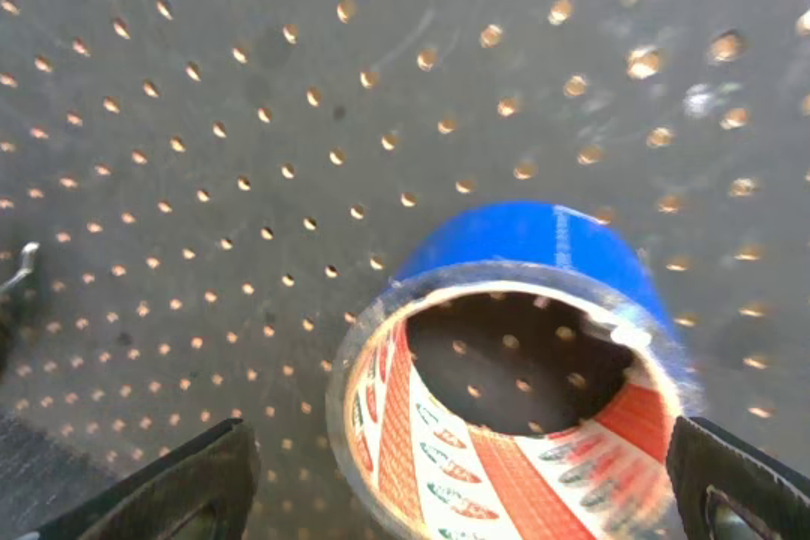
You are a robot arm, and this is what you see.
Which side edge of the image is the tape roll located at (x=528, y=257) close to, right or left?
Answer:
right
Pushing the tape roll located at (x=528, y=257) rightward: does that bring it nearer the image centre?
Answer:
no
